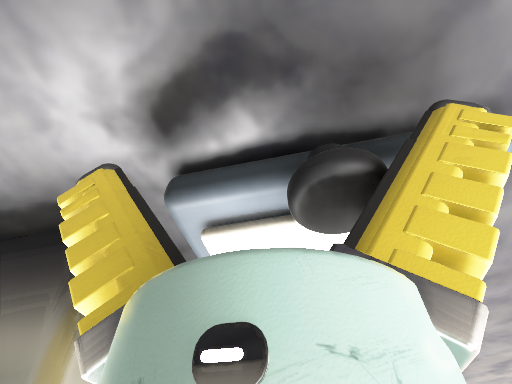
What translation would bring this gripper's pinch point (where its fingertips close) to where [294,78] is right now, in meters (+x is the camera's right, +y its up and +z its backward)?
(0.011, 0.036, -0.002)

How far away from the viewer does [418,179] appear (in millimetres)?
73

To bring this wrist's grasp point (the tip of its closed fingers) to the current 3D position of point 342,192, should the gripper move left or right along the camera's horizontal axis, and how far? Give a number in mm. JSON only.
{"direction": "right", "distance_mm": 23}

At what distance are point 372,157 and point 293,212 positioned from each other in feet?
0.103

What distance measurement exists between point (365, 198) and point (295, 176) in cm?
2.4

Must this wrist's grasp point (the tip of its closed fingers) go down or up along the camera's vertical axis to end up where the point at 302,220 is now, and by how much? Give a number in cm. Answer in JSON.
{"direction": "down", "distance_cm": 2.1}

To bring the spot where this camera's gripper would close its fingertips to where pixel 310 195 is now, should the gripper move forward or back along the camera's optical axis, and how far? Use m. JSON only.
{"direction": "back", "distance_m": 0.022}

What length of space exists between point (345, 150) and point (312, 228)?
0.032 metres

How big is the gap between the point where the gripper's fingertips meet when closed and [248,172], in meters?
0.020

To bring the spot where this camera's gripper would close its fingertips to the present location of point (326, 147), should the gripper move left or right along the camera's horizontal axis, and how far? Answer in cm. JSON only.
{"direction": "right", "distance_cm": 2.2}

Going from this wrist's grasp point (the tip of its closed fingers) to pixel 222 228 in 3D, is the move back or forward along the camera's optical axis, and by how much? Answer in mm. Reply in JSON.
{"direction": "forward", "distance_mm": 24}

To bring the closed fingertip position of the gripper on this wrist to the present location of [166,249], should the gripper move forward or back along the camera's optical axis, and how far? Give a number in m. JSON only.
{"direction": "back", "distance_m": 0.040}

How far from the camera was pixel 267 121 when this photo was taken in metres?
0.133

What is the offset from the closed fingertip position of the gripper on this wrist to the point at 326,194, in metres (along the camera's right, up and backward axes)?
(0.018, -0.011, 0.022)

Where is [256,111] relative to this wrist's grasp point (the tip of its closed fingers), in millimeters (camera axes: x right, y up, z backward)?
(-4, 25, -12)

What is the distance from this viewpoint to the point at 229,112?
0.130 m

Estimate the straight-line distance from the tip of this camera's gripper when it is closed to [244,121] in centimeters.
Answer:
2.8

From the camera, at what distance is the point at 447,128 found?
0.278 ft

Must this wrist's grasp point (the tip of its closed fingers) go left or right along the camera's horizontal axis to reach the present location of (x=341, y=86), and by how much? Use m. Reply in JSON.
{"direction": "right", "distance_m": 0.031}

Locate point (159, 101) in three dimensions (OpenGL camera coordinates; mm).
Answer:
(-41, 39, -126)
